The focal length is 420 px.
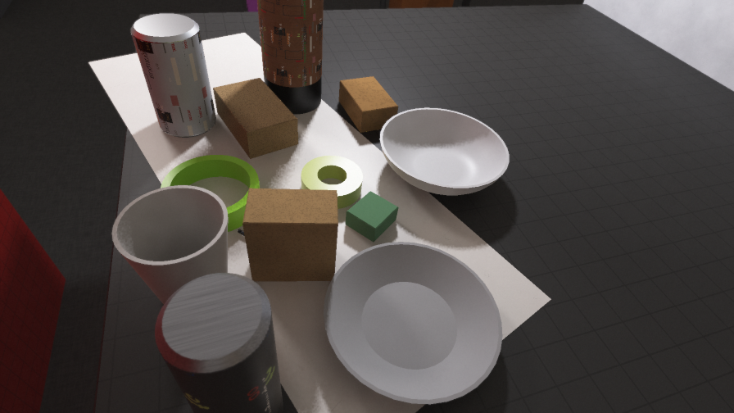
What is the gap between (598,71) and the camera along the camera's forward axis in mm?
738

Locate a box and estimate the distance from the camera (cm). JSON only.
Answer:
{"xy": [255, 117], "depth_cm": 47.6}

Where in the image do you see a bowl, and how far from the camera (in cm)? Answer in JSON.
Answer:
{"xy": [443, 151], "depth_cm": 52.2}

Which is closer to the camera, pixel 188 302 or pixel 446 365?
pixel 188 302

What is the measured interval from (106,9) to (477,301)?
2.714m

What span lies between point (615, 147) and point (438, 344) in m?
0.415

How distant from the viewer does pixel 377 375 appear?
304 mm

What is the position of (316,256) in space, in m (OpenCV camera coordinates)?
(-0.042, 0.042, 0.348)

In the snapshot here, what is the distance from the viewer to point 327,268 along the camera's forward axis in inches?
14.20

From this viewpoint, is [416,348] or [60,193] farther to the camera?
[60,193]

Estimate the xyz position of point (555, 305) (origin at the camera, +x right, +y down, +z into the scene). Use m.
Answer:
(0.173, 0.090, 0.381)

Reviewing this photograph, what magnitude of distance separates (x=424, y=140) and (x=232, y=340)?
1.282 feet

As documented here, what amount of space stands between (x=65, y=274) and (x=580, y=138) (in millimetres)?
1263

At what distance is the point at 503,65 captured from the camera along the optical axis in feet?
2.353

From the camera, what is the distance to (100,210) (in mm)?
1289

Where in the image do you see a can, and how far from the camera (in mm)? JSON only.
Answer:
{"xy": [221, 345], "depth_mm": 187}

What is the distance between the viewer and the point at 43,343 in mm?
949

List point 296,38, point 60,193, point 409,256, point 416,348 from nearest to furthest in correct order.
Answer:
1. point 416,348
2. point 409,256
3. point 296,38
4. point 60,193

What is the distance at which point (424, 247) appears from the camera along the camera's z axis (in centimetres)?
38.6

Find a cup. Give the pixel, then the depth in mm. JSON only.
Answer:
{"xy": [174, 237], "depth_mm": 346}

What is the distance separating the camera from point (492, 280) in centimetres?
39.4
